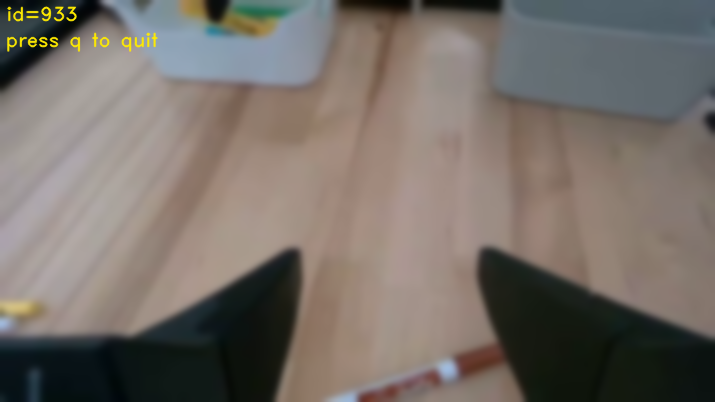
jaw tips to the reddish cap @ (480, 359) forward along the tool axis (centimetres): 7.5
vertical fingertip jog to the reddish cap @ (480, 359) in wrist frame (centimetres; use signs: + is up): -10.5
